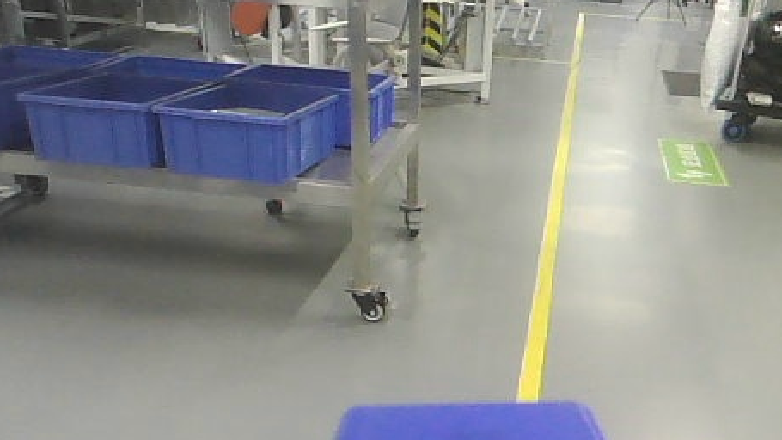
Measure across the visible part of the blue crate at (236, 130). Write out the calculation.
Physical span ~ 47.6 cm
Opposite edges: (160, 123), (333, 139)
Span in pixels = sqrt((333 - 160)**2 + (139 - 123)**2) = 174 px
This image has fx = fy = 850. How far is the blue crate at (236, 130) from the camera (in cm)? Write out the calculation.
Depth = focal length * physical span / span in pixels = 850 * 47.6 / 174 = 232.5 cm
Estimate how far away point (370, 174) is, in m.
2.308
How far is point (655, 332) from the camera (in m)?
2.451
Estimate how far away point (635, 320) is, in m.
2.511
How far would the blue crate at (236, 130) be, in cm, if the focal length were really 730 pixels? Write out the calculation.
Depth = focal length * physical span / span in pixels = 730 * 47.6 / 174 = 199.7 cm
